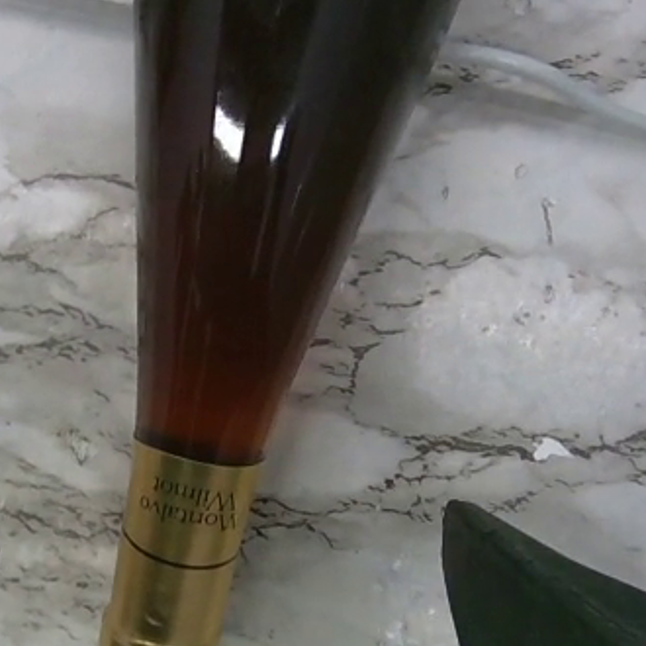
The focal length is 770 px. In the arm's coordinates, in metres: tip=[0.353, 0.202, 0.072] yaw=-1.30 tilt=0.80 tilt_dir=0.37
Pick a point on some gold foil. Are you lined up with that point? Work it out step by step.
Gold foil: at (184, 525)
Where the gripper would land if lowered straight down: (227, 508)
Offset right in the picture ~ -0.008 m
Offset up in the picture ~ -0.004 m
Picture right, in the arm's axes = (cos(yaw), sin(yaw)) = (cos(-1.30), sin(-1.30)) = (0.267, -0.964)
Picture up, in the arm's axes = (-sin(yaw), cos(yaw)) = (0.964, 0.267)
Move = offset right * picture right + offset up * picture up = -0.008 * (0.267, -0.964) + (-0.004) * (0.964, 0.267) = (-0.006, 0.007) m
Target = tip + move = (0.353, 0.202) + (-0.006, 0.007) = (0.347, 0.209) m
Distance to move = sqrt((-0.006)**2 + 0.007**2) = 0.009 m
Lined up (within 0.02 m)? 0.009 < 0.02, so yes
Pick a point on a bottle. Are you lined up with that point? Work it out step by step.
Bottle: at (284, 61)
Where the gripper would land if lowered straight down: (227, 508)
Offset right in the picture ~ 0.015 m
Offset up in the picture ~ 0.085 m
Picture right, in the arm's axes = (cos(yaw), sin(yaw)) = (cos(-1.30), sin(-1.30)) = (0.267, -0.964)
Picture up, in the arm's axes = (-sin(yaw), cos(yaw)) = (0.964, 0.267)
Move = offset right * picture right + offset up * picture up = 0.015 * (0.267, -0.964) + 0.085 * (0.964, 0.267) = (0.086, 0.008) m
Target = tip + move = (0.353, 0.202) + (0.086, 0.008) = (0.439, 0.210) m
Distance to move = sqrt(0.086**2 + 0.008**2) = 0.086 m
Lined up (within 0.02 m)? 0.086 >= 0.02, so no
